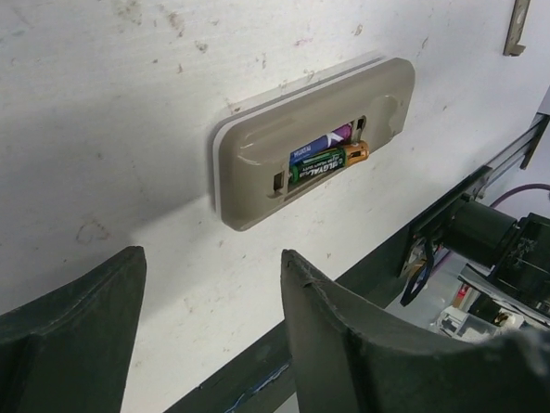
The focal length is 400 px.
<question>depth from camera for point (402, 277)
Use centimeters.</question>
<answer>47.3 centimeters</answer>
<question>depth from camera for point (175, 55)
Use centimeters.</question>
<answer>12.9 centimeters</answer>
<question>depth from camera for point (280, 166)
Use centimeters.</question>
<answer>16.3 centimeters</answer>
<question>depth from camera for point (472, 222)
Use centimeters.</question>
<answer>45.6 centimeters</answer>
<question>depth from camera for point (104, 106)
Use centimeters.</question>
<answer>11.8 centimeters</answer>
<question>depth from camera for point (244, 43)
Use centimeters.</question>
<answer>14.9 centimeters</answer>
